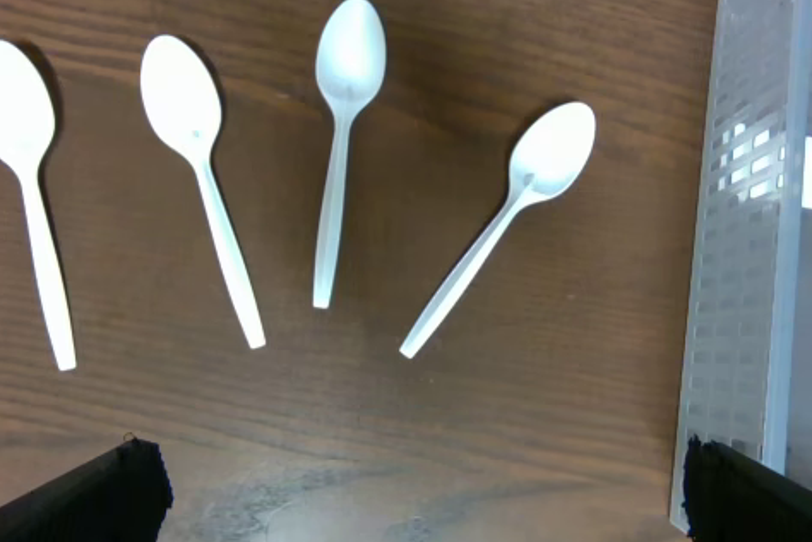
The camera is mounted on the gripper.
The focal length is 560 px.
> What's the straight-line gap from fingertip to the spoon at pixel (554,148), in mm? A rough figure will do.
~250 millimetres.
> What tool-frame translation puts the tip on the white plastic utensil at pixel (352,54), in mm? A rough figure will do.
36 millimetres left, 48 millimetres up and 253 millimetres forward.
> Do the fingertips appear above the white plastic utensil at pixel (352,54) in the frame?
No.
